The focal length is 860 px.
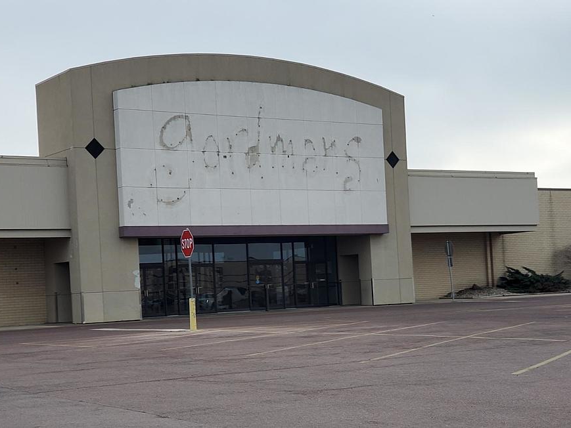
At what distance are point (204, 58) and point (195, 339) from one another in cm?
1748

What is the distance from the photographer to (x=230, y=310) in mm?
38463

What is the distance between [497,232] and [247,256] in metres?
15.6

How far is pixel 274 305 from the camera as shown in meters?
39.9

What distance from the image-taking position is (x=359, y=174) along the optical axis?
39469mm

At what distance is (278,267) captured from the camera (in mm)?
40036

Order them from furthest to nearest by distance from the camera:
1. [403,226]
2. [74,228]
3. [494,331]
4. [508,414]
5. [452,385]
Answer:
1. [403,226]
2. [74,228]
3. [494,331]
4. [452,385]
5. [508,414]

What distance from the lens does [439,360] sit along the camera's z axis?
1425 centimetres

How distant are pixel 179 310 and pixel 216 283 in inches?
83.0

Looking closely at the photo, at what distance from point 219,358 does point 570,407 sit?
8078 millimetres

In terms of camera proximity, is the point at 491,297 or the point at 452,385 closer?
the point at 452,385

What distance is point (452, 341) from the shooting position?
57.7ft

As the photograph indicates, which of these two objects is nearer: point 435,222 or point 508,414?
point 508,414

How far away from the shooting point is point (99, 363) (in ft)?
52.0

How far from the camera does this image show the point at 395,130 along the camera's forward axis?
1627 inches

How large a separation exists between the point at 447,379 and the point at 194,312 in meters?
14.0

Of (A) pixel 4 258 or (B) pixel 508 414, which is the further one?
(A) pixel 4 258

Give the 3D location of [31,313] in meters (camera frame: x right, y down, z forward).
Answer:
(-10.30, 4.04, 34.88)

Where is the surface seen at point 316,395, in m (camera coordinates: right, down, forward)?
(0.39, 2.28, 10.76)

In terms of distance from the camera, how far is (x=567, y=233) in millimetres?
50000

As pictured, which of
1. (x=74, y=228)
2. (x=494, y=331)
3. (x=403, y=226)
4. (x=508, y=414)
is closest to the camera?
(x=508, y=414)

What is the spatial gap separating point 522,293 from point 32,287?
25.3m

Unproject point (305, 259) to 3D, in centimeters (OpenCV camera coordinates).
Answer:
(97, 219, 4096)
